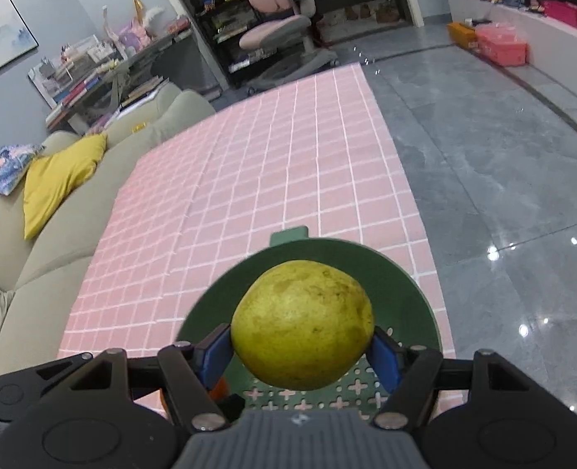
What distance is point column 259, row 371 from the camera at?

111 mm

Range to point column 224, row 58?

2297 mm

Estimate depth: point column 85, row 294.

510 mm

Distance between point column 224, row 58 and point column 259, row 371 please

2727 mm

